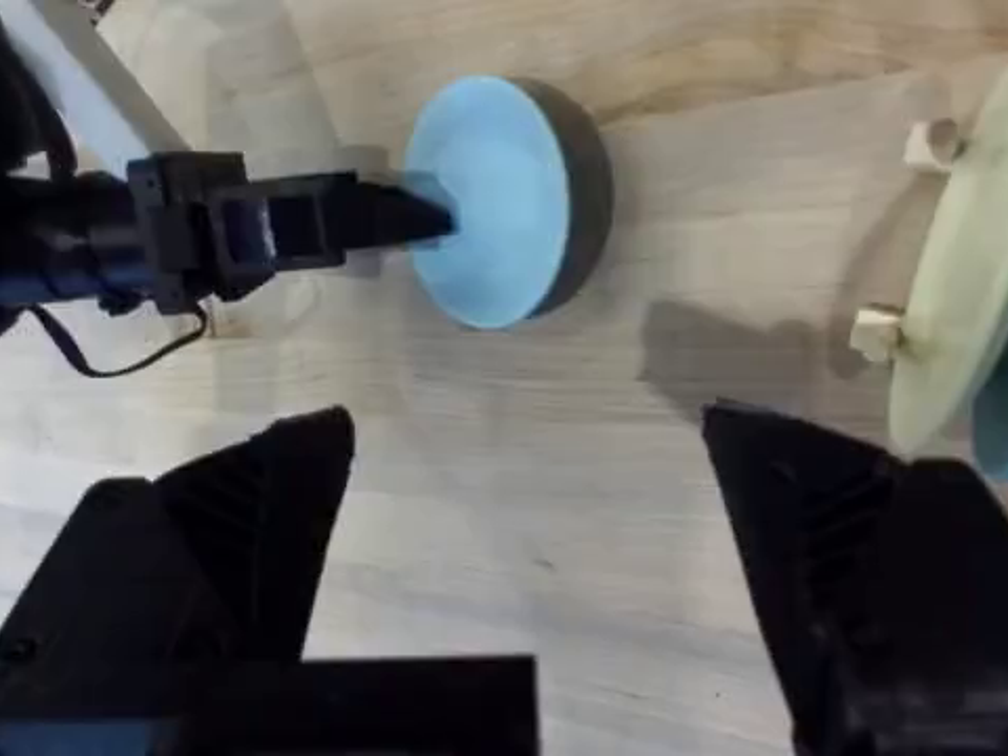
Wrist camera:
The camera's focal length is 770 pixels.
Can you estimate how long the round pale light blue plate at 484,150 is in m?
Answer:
Roughly 0.11 m.
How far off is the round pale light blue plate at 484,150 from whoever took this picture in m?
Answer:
Roughly 0.35 m.
